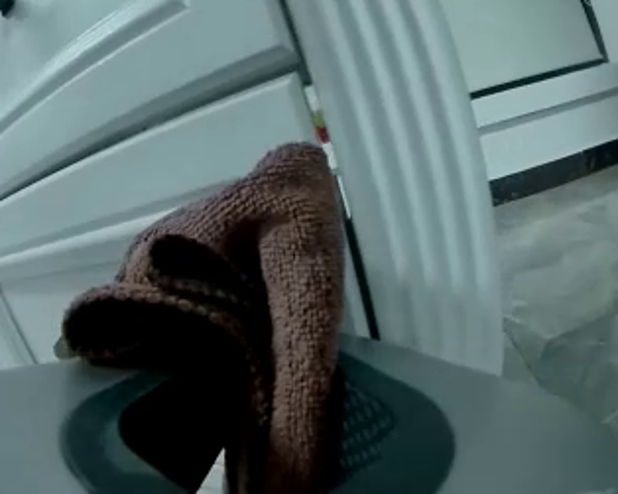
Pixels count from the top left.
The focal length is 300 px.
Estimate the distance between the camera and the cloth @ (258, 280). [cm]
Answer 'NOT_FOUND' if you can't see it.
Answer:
Roughly 8.2 cm.
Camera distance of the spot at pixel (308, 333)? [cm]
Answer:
About 7.5 cm from the camera.
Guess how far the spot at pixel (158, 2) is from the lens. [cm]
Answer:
Around 7.8 cm.
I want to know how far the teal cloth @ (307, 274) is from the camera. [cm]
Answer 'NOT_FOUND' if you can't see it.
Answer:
NOT_FOUND
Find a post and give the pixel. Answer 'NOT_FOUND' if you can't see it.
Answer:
(374, 83)
